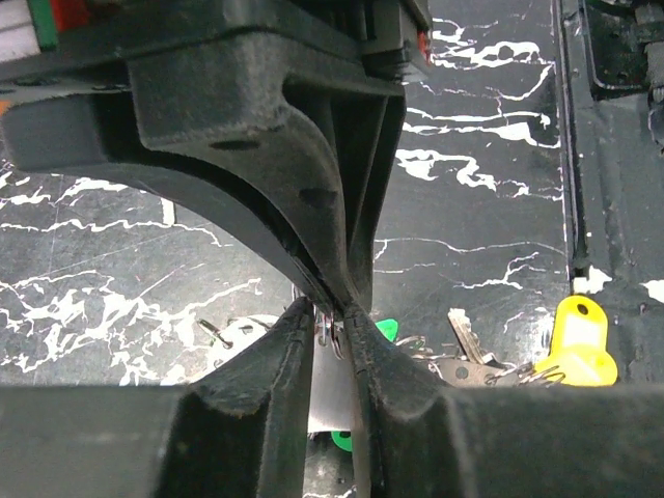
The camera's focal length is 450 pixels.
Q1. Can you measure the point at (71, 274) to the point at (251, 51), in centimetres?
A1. roughly 27 centimetres

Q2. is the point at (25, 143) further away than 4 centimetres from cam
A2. yep

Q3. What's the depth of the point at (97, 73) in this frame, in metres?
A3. roughly 0.06 metres

